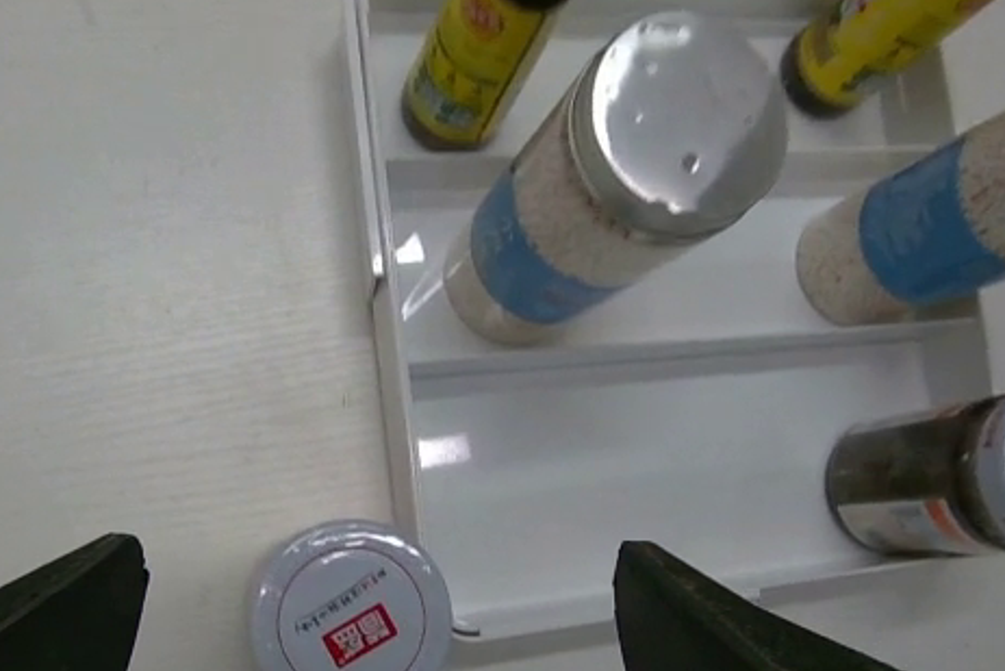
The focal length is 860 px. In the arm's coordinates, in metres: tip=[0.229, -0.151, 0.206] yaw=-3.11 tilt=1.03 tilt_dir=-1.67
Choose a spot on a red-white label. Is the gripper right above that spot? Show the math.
Red-white label: at (370, 628)
Going straight down, the gripper lands at: (310, 564)
Offset right in the picture ~ 0.018 m
Offset up in the picture ~ -0.019 m
Picture right, in the arm's axes = (cos(yaw), sin(yaw)) = (cos(-3.11), sin(-3.11)) = (-1.000, -0.032)
Picture up, in the arm's axes = (-sin(yaw), cos(yaw)) = (0.032, -1.000)
Move = offset right * picture right + offset up * picture up = 0.018 * (-1.000, -0.032) + (-0.019) * (0.032, -1.000) = (-0.019, 0.018) m
New position = tip + move = (0.229, -0.151) + (-0.019, 0.018) = (0.210, -0.133) m
Distance to move = sqrt((-0.019)**2 + 0.018**2) = 0.026 m
Lined up (within 0.02 m)? 0.026 >= 0.02, so no
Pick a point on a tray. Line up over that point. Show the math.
Tray: at (678, 422)
Going straight down, the gripper lands at: (310, 564)
Offset right in the picture ~ 0.171 m
Offset up in the picture ~ 0.066 m
Picture right, in the arm's axes = (cos(yaw), sin(yaw)) = (cos(-3.11), sin(-3.11)) = (-1.000, -0.032)
Picture up, in the arm's axes = (-sin(yaw), cos(yaw)) = (0.032, -1.000)
Move = offset right * picture right + offset up * picture up = 0.171 * (-1.000, -0.032) + 0.066 * (0.032, -1.000) = (-0.169, -0.071) m
New position = tip + move = (0.229, -0.151) + (-0.169, -0.071) = (0.060, -0.222) m
Distance to move = sqrt((-0.169)**2 + (-0.071)**2) = 0.183 m
Lined up to begin with (within 0.02 m)? 0.183 >= 0.02, so no
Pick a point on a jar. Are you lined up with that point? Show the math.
Jar: at (1001, 474)
Going straight down, the gripper lands at: (310, 564)
Offset right in the picture ~ 0.241 m
Offset up in the picture ~ 0.033 m
Picture right, in the arm's axes = (cos(yaw), sin(yaw)) = (cos(-3.11), sin(-3.11)) = (-1.000, -0.032)
Picture up, in the arm's axes = (-sin(yaw), cos(yaw)) = (0.032, -1.000)
Move = offset right * picture right + offset up * picture up = 0.241 * (-1.000, -0.032) + 0.033 * (0.032, -1.000) = (-0.240, -0.041) m
New position = tip + move = (0.229, -0.151) + (-0.240, -0.041) = (-0.011, -0.192) m
Distance to move = sqrt((-0.240)**2 + (-0.041)**2) = 0.243 m
Lined up (within 0.02 m)? 0.243 >= 0.02, so no
